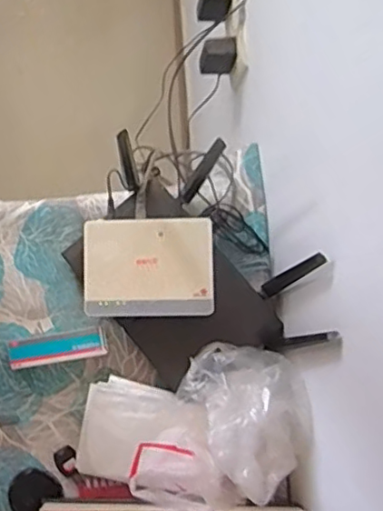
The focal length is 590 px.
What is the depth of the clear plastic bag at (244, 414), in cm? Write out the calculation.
Edges: (209, 344), (284, 479)
Real size ~ 16.1 cm
Size in pixels = sqrt((284 - 209)**2 + (479 - 344)**2) = 154 px
Depth = focal length * real size / size in pixels = 590 * 16.1 / 154 = 61.7 cm
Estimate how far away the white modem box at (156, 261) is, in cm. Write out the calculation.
Edges: (83, 267), (214, 268)
Real size ~ 14.3 cm
Size in pixels = sqrt((214 - 83)**2 + (268 - 267)**2) = 131 px
Depth = focal length * real size / size in pixels = 590 * 14.3 / 131 = 64.4 cm
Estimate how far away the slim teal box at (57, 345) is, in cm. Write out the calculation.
Edges: (8, 356), (105, 341)
Real size ~ 11.3 cm
Size in pixels = sqrt((105 - 8)**2 + (356 - 341)**2) = 98 px
Depth = focal length * real size / size in pixels = 590 * 11.3 / 98 = 68.0 cm
